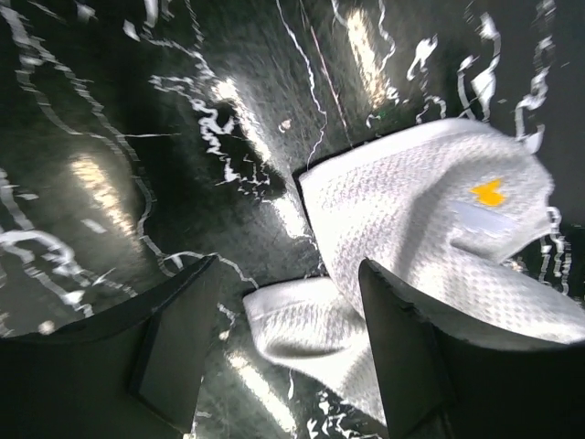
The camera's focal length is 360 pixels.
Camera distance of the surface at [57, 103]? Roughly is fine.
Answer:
The depth is 14 cm.
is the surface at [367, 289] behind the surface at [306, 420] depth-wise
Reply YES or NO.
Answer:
NO
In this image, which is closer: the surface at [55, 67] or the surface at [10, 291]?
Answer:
The surface at [55, 67], it seems.
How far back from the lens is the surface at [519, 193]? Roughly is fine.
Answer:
The depth is 19 cm.
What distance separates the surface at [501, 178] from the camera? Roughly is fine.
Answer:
Somewhere near 20 cm.
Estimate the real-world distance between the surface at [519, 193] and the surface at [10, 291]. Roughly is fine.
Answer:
Looks like 26 cm.
